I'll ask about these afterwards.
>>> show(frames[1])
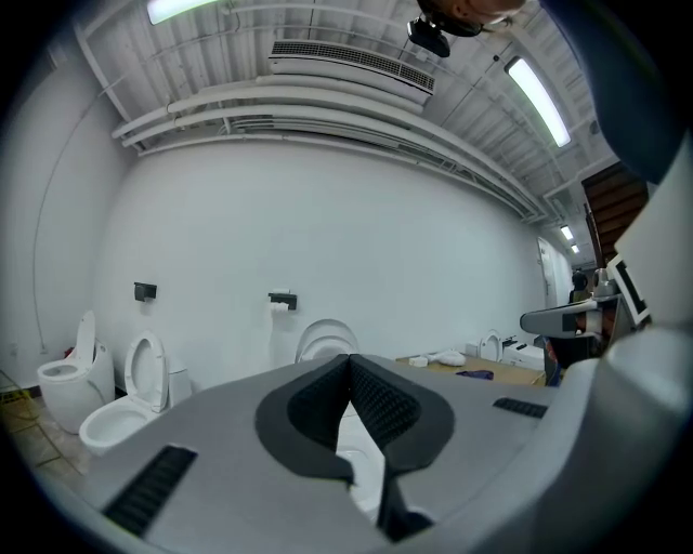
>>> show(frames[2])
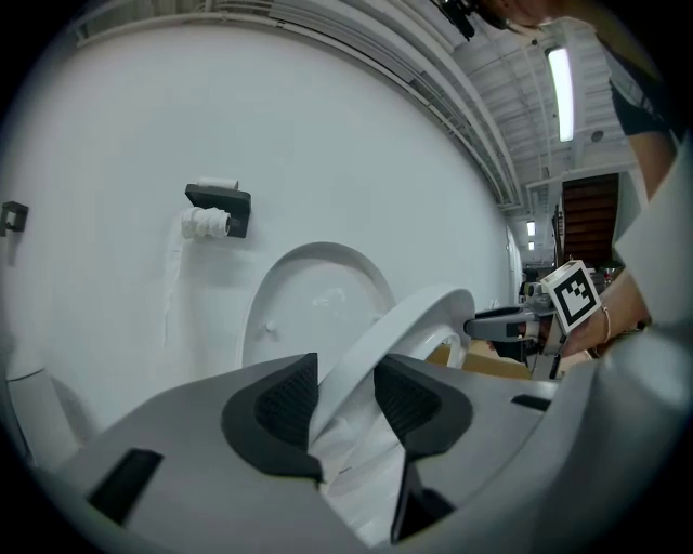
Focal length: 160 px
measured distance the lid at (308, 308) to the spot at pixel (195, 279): 0.33 m.
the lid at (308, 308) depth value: 0.30 m.
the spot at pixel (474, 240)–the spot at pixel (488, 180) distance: 1.69 m.
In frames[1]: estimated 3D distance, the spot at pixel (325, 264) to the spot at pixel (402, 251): 0.63 m.
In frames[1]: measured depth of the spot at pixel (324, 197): 1.21 m.
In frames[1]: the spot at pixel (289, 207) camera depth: 1.13 m.
